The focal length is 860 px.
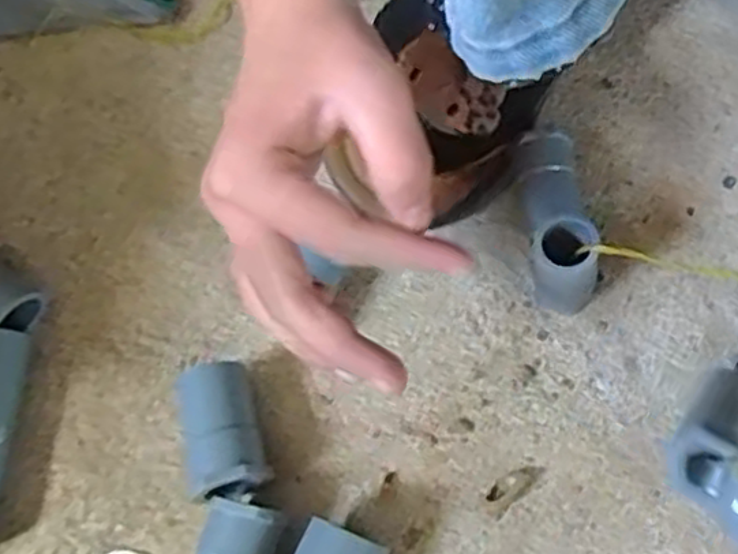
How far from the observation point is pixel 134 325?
0.438 metres

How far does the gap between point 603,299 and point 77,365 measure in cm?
24.2

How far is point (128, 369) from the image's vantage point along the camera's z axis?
1.411 feet

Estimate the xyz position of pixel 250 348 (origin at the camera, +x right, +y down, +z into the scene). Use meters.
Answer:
(-0.050, 0.032, 0.423)

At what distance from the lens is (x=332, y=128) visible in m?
0.294

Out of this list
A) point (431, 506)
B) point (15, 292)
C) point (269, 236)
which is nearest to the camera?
point (269, 236)

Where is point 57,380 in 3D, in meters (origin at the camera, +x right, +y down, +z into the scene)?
(-0.133, 0.044, 0.436)

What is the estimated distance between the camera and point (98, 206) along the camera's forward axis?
46.5 centimetres

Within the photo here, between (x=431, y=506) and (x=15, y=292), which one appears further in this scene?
(x=15, y=292)

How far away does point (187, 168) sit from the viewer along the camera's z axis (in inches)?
18.21

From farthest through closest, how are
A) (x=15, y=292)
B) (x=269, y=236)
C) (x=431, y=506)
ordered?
(x=15, y=292) > (x=431, y=506) > (x=269, y=236)

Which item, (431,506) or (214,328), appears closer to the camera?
(431,506)

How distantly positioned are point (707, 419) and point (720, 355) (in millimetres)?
85

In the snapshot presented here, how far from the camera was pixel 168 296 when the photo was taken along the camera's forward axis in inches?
17.26

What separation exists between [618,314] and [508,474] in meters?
0.088

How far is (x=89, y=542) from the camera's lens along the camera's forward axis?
1.333ft

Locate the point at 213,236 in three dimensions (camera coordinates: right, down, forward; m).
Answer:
(-0.071, -0.021, 0.447)

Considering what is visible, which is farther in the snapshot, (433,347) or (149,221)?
(149,221)

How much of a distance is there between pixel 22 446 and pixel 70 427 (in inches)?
0.80

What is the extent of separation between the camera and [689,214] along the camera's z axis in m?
0.399

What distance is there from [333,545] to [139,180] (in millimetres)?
211

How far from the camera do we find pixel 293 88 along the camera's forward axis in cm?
28.9

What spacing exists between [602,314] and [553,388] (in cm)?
4.1
